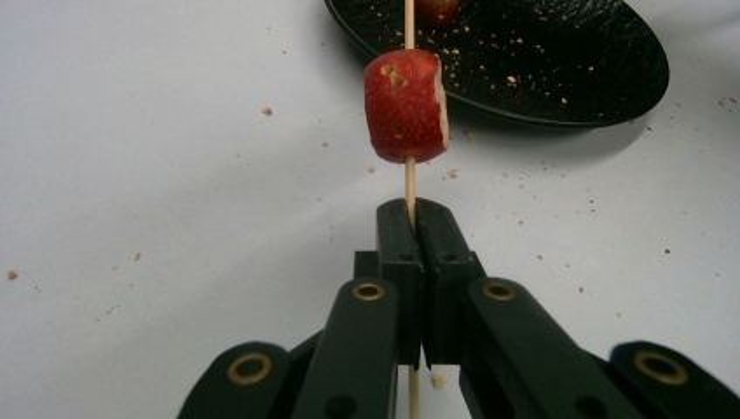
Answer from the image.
Using a camera-centered coordinate system with x forward, y right, z down, where is the red fruit slice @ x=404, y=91, in millimetres? -> 85, 7, -26
